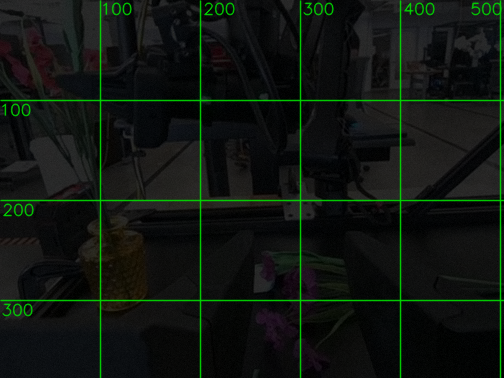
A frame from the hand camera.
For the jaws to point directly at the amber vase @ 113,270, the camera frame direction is down.
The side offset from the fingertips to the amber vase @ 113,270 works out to 18.7 cm to the left.
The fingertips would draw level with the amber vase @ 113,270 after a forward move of 24.6 cm.
